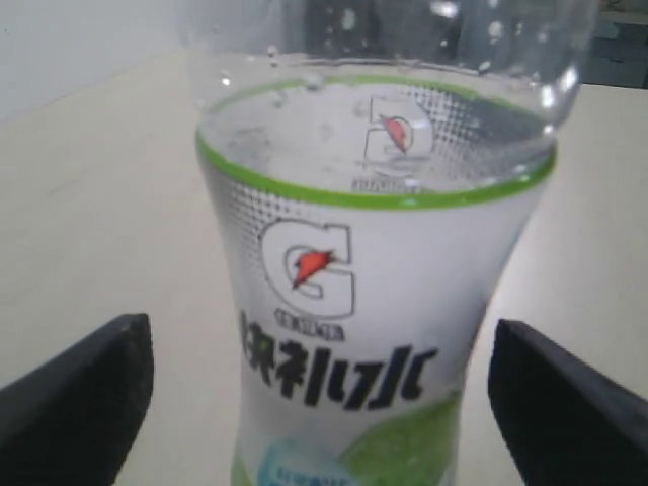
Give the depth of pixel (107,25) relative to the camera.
~58.5cm
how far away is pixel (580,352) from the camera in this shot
~24.6cm
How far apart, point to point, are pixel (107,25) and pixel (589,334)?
~58.0cm
